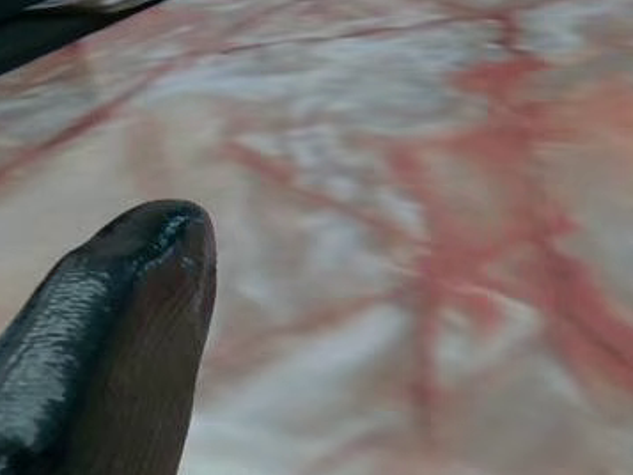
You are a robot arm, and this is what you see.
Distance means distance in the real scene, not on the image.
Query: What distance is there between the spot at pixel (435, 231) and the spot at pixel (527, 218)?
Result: 3.3 cm
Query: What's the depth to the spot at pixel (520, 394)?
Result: 18.0 cm
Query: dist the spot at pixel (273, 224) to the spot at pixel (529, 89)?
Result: 16.1 cm
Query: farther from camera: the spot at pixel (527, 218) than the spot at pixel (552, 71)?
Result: no
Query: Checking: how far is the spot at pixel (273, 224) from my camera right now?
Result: 27.7 cm
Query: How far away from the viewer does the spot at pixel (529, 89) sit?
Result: 35.6 cm
